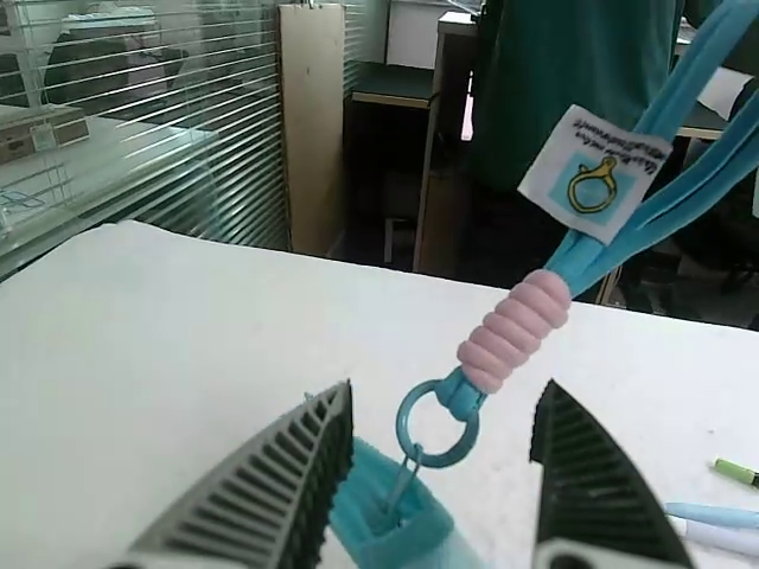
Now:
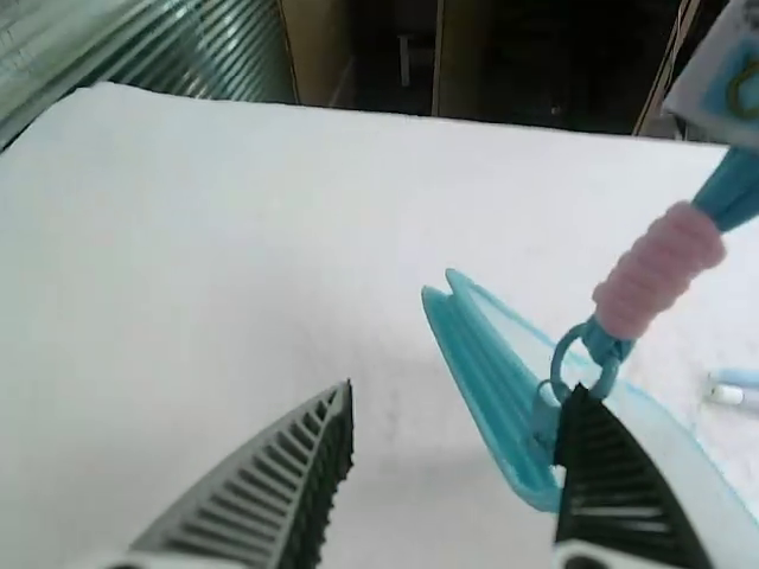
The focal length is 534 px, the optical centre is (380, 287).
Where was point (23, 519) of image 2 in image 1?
out of view
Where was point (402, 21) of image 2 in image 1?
[388, 208]
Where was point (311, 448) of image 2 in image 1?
on the gripper
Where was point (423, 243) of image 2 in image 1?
[399, 367]
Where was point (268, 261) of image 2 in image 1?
[257, 372]
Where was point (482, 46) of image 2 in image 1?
[456, 230]
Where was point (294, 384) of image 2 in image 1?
hidden
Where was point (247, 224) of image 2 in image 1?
[241, 341]
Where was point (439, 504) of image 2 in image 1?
out of view
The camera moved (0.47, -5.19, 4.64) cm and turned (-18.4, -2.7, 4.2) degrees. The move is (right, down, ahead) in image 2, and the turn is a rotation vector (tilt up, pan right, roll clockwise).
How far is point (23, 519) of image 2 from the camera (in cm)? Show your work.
Match in image 1: out of view, so can't triangulate
Depth by eye ≈ 31.0 cm
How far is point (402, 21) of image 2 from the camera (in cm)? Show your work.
Match in image 1: (388, 208)
Lens distortion: small
Corrected for the turn = (388, 208) rotated by (18.4, 2.7, -4.2) degrees = (402, 15)
Parallax in y = 15 − 21 = -6 px, too small to triangulate
Depth by eye ≈ 183.4 cm
